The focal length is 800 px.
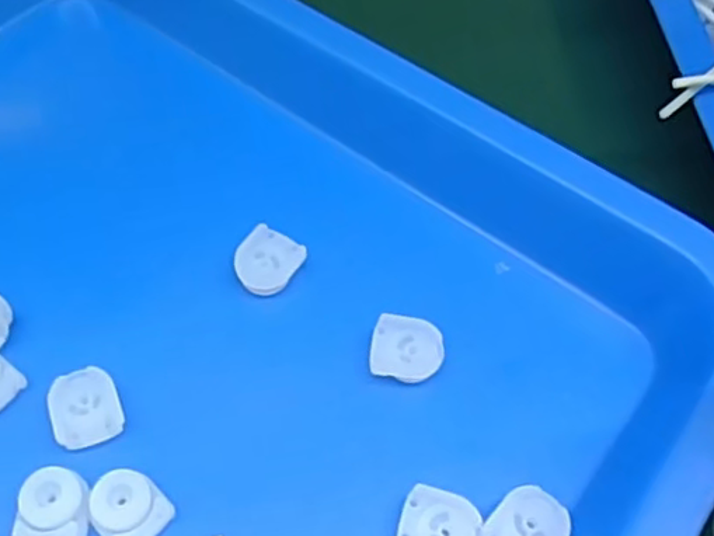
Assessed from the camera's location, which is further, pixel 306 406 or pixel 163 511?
pixel 306 406

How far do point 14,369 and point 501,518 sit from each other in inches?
5.03

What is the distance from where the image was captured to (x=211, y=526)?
0.620 ft

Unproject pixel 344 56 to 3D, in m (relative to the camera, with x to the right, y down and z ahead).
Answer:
(-0.004, -0.065, 0.247)

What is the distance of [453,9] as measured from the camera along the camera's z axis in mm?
309

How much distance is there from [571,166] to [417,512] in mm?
104

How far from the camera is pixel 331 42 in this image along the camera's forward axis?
24.9 centimetres

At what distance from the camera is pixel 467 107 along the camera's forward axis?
23.6 centimetres

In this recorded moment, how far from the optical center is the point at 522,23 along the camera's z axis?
305 millimetres

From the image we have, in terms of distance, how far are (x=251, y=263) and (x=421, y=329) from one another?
51mm

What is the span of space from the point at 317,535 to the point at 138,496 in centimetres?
4.4

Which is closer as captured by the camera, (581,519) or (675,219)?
(581,519)

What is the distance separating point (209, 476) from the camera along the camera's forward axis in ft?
0.648

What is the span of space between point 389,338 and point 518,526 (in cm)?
5.6

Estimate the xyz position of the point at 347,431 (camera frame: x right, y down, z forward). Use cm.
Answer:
(-0.3, 4.3, 20.9)

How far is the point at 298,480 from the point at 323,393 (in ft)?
0.082

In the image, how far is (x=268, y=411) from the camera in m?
0.211

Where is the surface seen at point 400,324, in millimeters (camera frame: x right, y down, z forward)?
(11, 15, 213)

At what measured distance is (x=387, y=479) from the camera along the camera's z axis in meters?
0.202

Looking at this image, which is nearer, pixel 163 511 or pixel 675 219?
pixel 163 511

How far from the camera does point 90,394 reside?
197 millimetres
